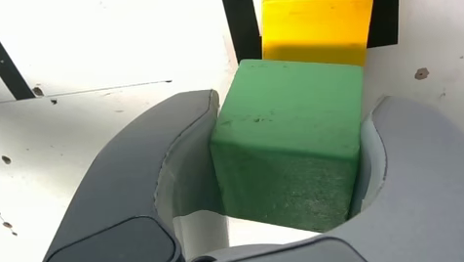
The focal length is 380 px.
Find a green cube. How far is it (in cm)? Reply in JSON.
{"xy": [286, 133], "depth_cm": 10.1}
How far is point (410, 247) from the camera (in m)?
0.060
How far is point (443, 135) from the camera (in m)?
0.083
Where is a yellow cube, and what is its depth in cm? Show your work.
Pixel: (316, 12)
Edges: (262, 9), (369, 16)
Span in the image = sqrt((369 - 262)^2 + (16 - 9)^2) = 107 px
Actual span ≈ 3.9 cm
Distance from the camera = focal length * actual span / span in the image = 380 * 3.9 / 107 = 13.9 cm
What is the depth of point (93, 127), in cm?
31.4
